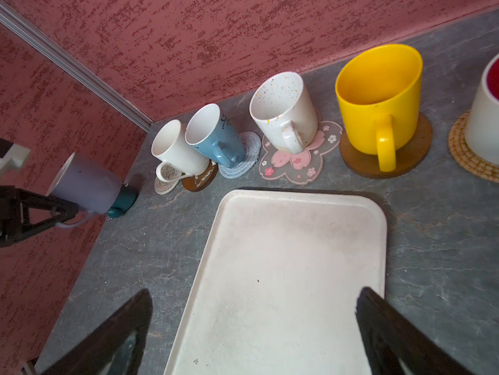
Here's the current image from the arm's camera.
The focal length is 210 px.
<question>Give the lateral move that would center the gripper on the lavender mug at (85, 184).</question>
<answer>28.5 cm to the left.</answer>
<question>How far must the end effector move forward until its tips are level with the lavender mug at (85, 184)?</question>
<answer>25.5 cm.</answer>
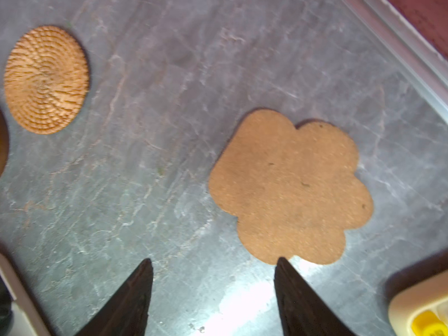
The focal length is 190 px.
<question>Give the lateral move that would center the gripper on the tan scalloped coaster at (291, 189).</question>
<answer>6.6 cm to the right.</answer>
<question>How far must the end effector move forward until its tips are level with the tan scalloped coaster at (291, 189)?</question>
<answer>7.0 cm.</answer>
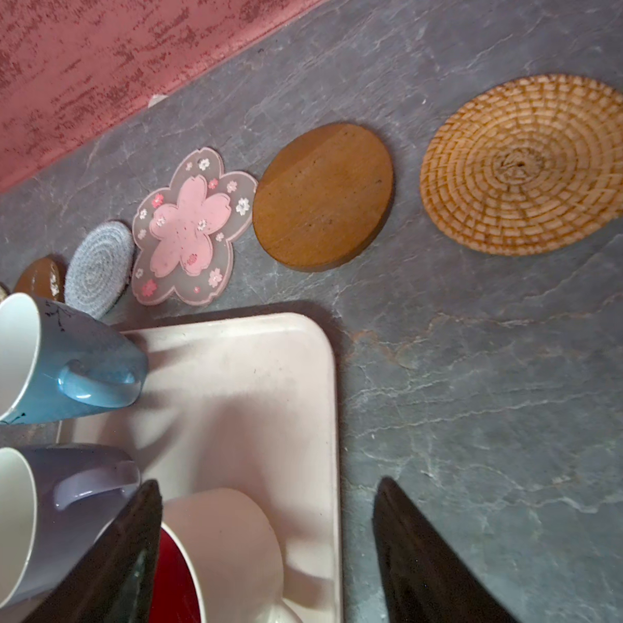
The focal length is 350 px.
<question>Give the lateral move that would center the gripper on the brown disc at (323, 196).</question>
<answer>4.3 cm to the right.</answer>
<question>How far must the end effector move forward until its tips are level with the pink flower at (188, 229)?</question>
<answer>26.3 cm.</answer>
